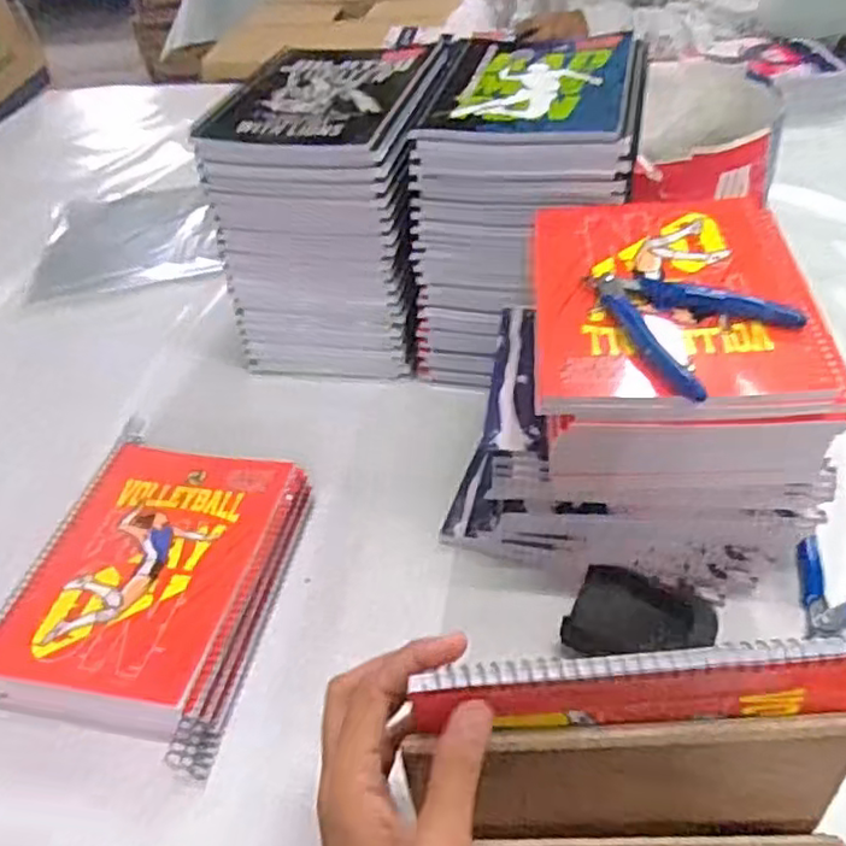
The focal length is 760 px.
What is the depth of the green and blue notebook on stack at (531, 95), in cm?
60.4
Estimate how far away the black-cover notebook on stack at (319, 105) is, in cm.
63.3
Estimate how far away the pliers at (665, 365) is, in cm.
43.9
